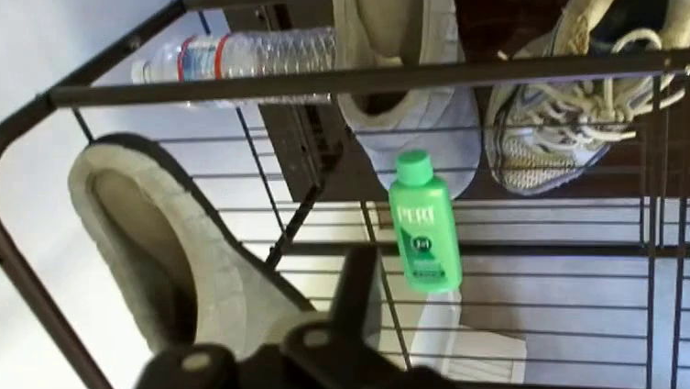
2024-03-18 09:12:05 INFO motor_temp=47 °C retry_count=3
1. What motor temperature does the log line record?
The log line records a motor temperature of 47 °C.
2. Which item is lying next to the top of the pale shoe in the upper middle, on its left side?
A clear plastic bottle is next to it.
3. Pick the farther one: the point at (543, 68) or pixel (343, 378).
I think the point at (543, 68).
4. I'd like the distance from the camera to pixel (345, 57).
51.9 centimeters, roughly.
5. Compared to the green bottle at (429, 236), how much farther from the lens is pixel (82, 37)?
Depth difference is 49.5 centimeters.
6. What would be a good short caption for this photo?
Shoes and bottles on a wire rack
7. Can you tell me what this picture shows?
A wire rack holds shoes, a clear plastic bottle and a green Pert bottle, with the dark gripper visible at the bottom edge.
